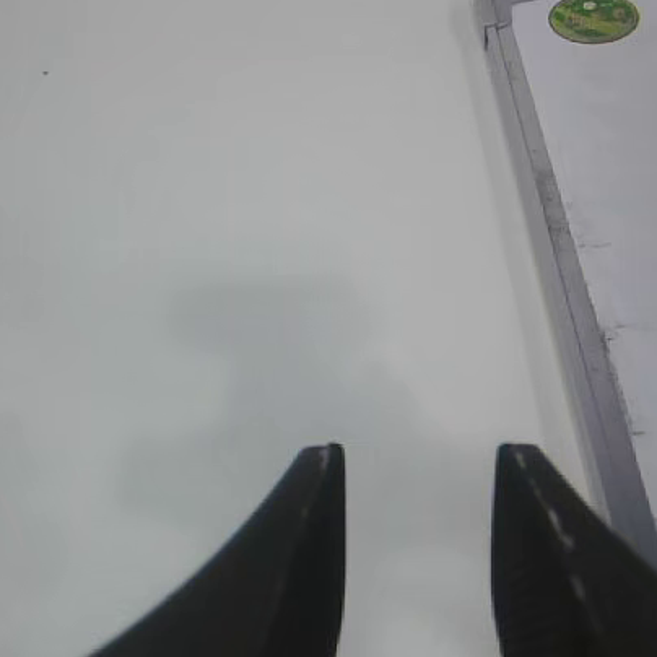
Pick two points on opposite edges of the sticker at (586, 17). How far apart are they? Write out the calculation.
Actual size ~ 5.8 cm
Edges: (550, 17), (638, 17)
Size in pixels = 638 - 550 = 88 px
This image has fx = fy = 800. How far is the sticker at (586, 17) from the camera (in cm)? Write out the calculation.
Distance = focal length * actual size / size in pixels = 800 * 5.8 / 88 = 52.7 cm
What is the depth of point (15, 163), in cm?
49.1
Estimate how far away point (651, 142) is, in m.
0.463
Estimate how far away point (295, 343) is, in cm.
39.3
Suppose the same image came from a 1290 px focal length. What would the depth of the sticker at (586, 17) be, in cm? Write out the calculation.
Distance = focal length * actual size / size in pixels = 1290 * 5.8 / 88 = 85.0 cm
